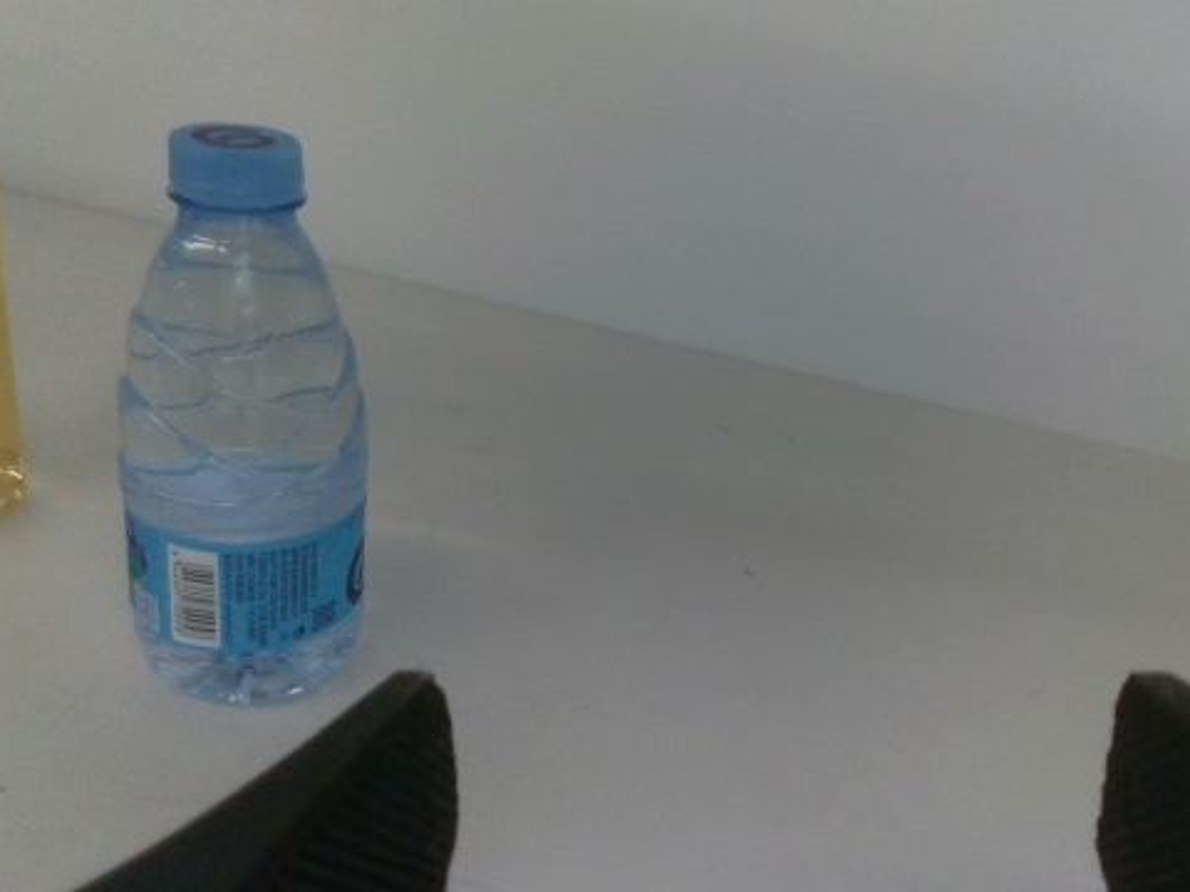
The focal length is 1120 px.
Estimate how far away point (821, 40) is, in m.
0.575
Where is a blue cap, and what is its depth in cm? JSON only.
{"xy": [236, 164], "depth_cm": 28.2}
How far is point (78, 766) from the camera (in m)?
0.311
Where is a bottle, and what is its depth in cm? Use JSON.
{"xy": [241, 405], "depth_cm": 30.2}
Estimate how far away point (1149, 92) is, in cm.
56.8
